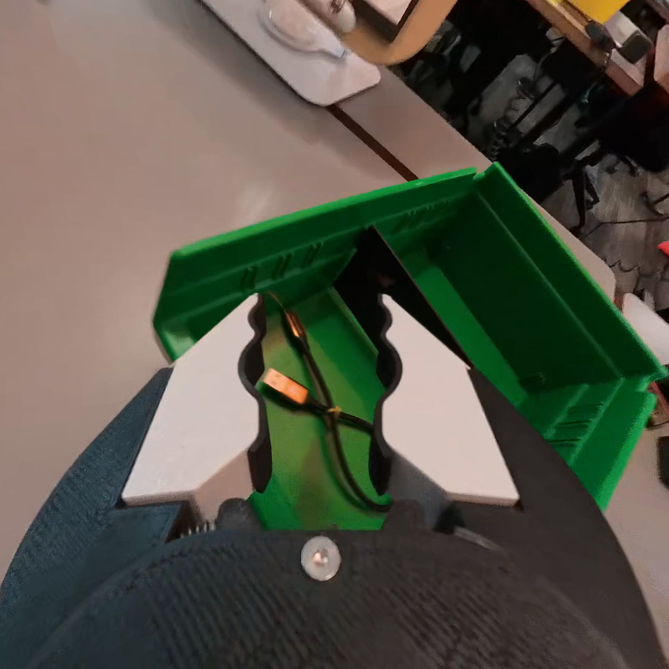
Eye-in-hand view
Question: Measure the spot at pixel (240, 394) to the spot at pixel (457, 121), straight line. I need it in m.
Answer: 2.262 m.

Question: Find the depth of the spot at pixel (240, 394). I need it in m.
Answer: 0.082 m.

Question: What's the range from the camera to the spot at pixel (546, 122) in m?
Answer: 1.529 m.

